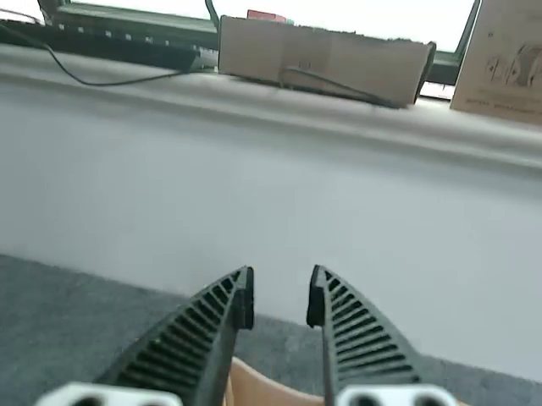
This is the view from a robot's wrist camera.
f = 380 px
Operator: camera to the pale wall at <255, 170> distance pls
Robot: About 403 mm.
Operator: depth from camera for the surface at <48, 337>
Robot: About 387 mm.
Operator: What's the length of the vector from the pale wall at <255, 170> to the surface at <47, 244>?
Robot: About 298 mm.
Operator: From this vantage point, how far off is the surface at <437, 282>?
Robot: About 404 mm.
